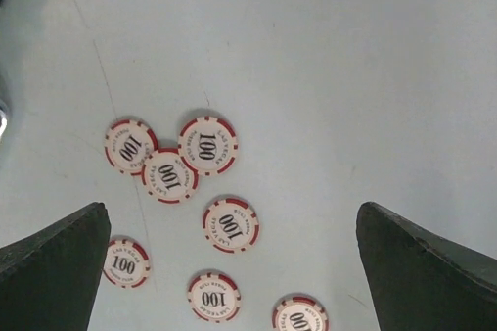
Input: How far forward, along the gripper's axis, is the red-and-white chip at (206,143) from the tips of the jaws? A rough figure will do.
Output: 11 cm.
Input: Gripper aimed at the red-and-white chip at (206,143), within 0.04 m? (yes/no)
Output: No.
